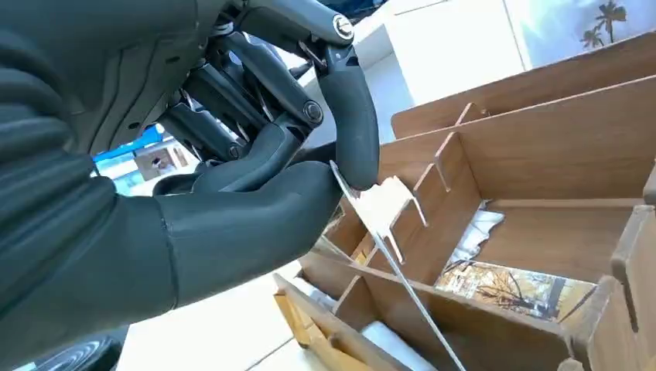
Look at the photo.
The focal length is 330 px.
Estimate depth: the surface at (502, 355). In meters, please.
Roughly 0.104 meters.
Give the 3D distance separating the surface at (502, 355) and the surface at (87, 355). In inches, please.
It's about 53.3 inches.
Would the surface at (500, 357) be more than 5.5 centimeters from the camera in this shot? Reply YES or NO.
YES.
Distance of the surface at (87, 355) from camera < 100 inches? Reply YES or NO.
YES.
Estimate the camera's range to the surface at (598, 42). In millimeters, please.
Roughly 561 millimeters.
